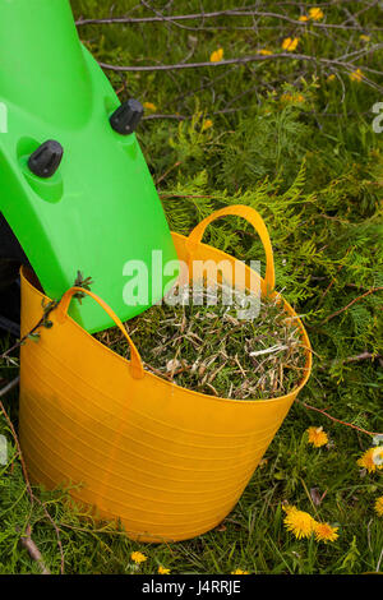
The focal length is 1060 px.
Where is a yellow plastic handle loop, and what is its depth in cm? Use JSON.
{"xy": [133, 350], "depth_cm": 140.4}
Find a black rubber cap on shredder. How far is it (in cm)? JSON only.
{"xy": [46, 158], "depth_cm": 142.4}
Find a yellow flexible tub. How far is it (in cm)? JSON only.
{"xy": [141, 420], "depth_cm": 147.0}
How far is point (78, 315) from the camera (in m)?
1.493
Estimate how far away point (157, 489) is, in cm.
155.4
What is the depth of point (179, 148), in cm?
200.3
